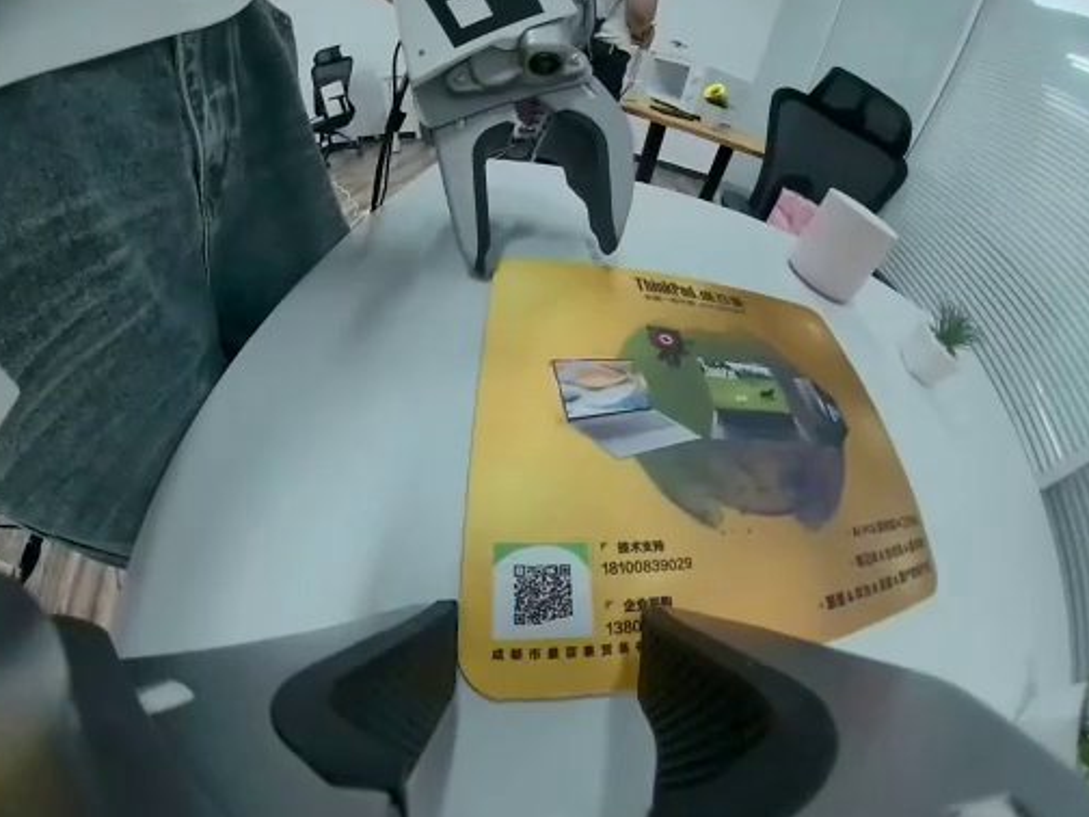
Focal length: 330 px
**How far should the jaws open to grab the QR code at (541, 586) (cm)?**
2.1 centimetres.

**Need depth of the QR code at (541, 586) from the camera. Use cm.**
11.5 centimetres.

